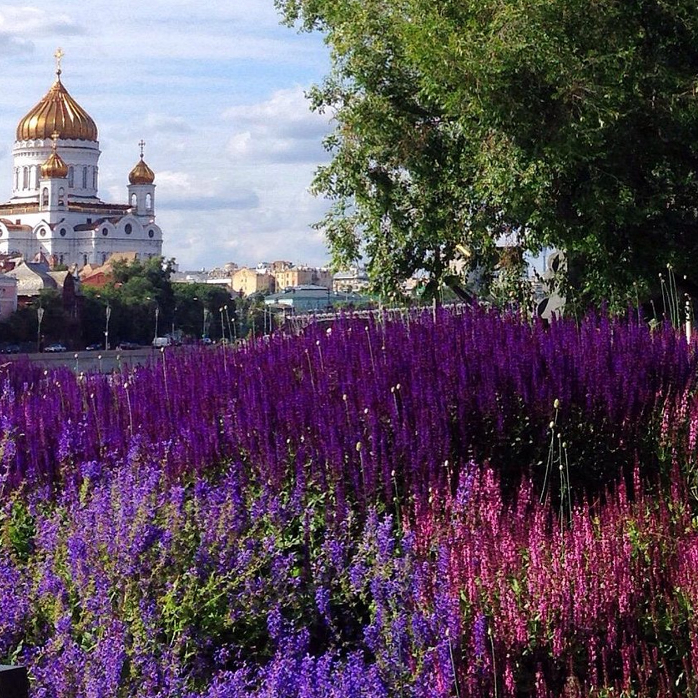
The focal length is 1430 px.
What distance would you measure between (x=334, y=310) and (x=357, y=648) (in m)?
7.28

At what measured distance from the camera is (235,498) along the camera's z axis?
5.33 meters

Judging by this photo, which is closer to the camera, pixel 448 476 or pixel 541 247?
pixel 448 476

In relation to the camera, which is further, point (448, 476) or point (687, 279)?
point (687, 279)

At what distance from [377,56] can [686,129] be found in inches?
188

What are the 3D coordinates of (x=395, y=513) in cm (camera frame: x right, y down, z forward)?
(20, 69, 598)

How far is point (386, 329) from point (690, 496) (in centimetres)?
257

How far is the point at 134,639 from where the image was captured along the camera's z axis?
4.31 metres

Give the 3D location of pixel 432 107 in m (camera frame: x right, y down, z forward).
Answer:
(1.24, -3.58, 21.10)

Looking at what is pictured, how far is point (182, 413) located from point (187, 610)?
2639 mm

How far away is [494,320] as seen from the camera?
8395 millimetres

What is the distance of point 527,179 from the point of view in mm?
17988

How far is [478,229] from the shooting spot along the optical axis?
67.8 feet

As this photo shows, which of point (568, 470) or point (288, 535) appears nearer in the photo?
point (288, 535)

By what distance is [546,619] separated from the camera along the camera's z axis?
4376 mm

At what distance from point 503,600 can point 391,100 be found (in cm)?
1714

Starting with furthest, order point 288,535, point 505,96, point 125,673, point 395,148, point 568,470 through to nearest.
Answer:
point 395,148, point 505,96, point 568,470, point 288,535, point 125,673

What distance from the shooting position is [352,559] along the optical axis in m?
5.10

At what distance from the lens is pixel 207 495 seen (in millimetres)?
5400

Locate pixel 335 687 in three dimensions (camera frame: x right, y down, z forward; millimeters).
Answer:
(-36, 913, 3873)

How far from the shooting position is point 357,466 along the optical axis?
6.09 metres

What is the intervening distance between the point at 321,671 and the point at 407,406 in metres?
2.58

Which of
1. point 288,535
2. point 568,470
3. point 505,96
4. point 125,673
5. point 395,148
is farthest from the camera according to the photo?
point 395,148
